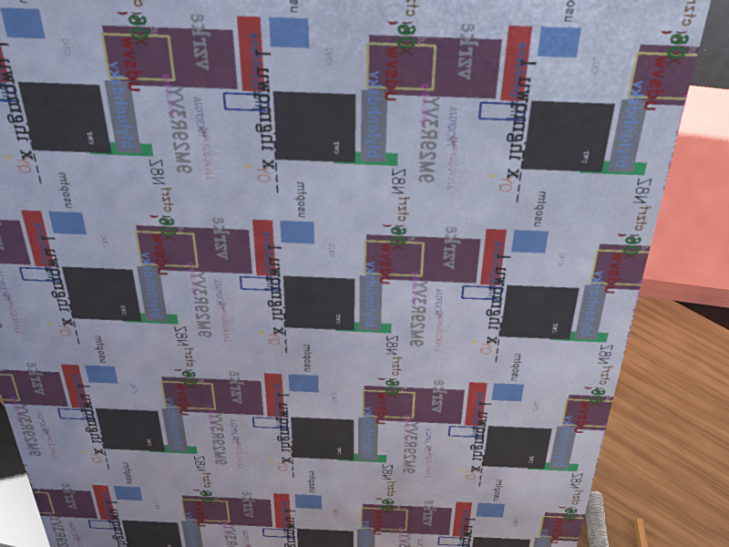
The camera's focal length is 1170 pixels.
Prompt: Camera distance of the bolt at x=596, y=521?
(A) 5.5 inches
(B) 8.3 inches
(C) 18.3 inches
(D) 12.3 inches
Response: C

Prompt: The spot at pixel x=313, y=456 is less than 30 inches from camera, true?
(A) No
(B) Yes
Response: B

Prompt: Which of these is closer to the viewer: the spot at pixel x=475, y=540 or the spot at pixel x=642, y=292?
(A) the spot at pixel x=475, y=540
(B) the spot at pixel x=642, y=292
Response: A

